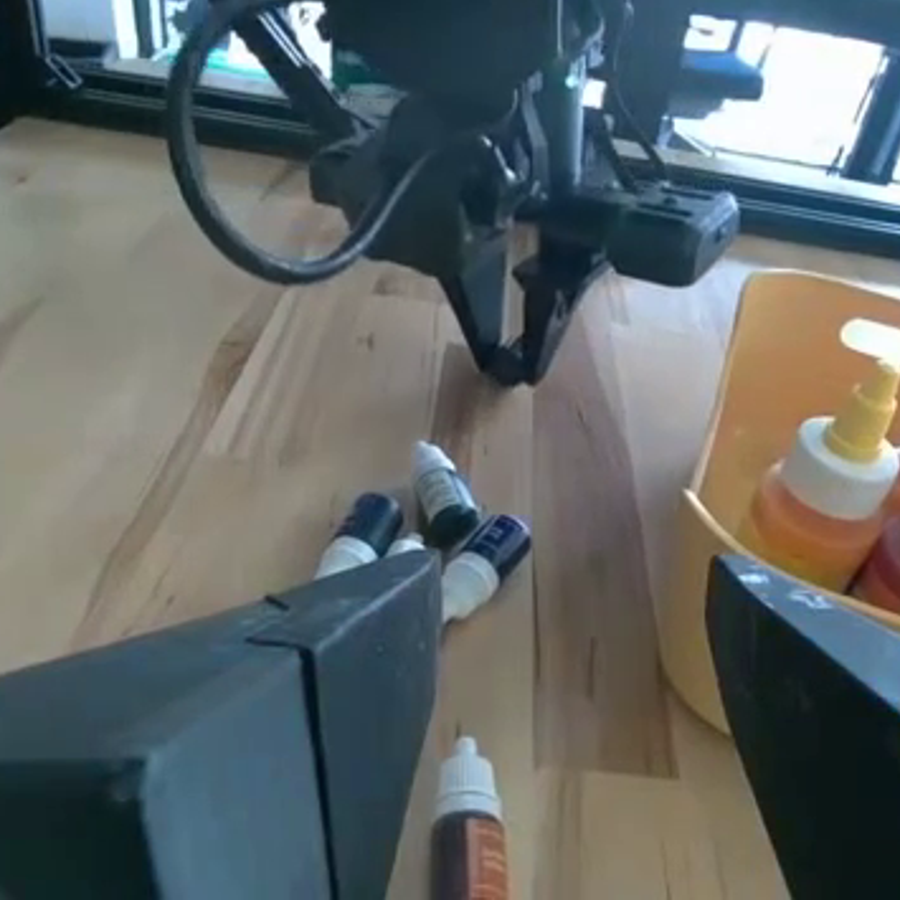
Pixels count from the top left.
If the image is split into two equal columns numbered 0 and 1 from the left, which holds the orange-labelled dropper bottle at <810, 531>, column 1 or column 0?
column 1
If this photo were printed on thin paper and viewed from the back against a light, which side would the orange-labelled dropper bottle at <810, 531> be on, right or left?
left
